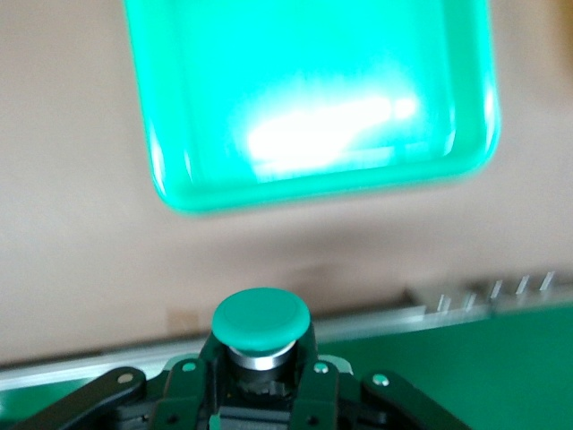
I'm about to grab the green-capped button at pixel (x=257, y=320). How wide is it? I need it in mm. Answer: 38
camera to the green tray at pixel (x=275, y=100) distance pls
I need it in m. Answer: 0.278
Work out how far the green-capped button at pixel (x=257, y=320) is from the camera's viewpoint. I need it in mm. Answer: 134
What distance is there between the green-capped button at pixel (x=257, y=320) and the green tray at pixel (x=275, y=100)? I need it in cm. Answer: 19.6
